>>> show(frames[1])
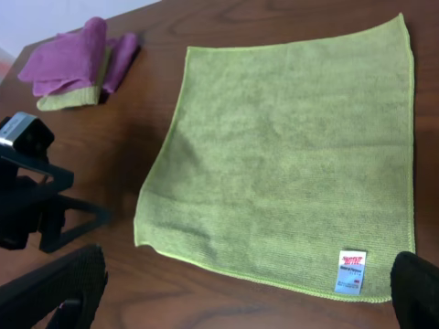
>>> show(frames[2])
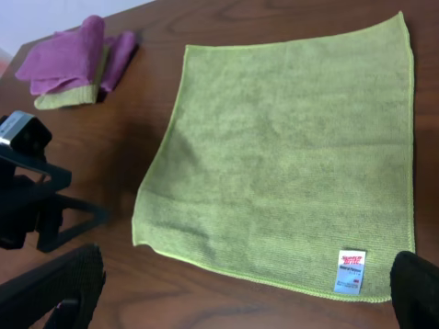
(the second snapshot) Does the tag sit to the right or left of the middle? right
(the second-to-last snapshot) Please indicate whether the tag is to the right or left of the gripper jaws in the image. right
